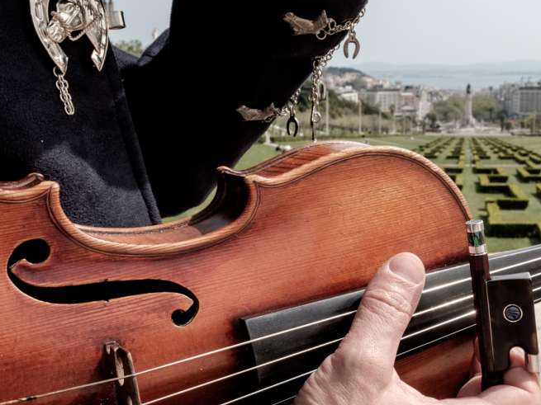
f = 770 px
Q1. If you measured straight from the violin bridge near (126, 401) to the bow grip near (507, 326) with a ruler, what would you get?
a: 6.0 in b: 0.6 in c: 2.8 in d: 1.3 in
A1. a

Q2. What depth does the camera see the silver chain near (319, 73) at?
a: 17.2 in b: 29.9 in
A2. a

Q3. How distant is the silver chain near (319, 73) from point (42, 221)?
a: 7.8 in b: 4.6 in
A3. a

Q4. Depth-wise, which is further back, the violin bridge near (126, 401) or point (362, 247)?
a: point (362, 247) b: the violin bridge near (126, 401)
A4. a

Q5. How far away does the bow grip near (507, 326) sit from the point where this was shot?
a: 12.5 in b: 25.8 in
A5. a

Q6. So how far away from us is point (8, 78) in this picture?
a: 30.6 in b: 47.8 in c: 12.6 in d: 19.6 in
A6. c

Q7. At what distance from the camera does point (42, 221) appear?
a: 17.1 in b: 11.2 in
A7. b

Q8. Tell me how far into the scene point (437, 238) sits, measured from the camera.
a: 14.4 in b: 8.3 in c: 4.7 in d: 25.0 in
A8. a

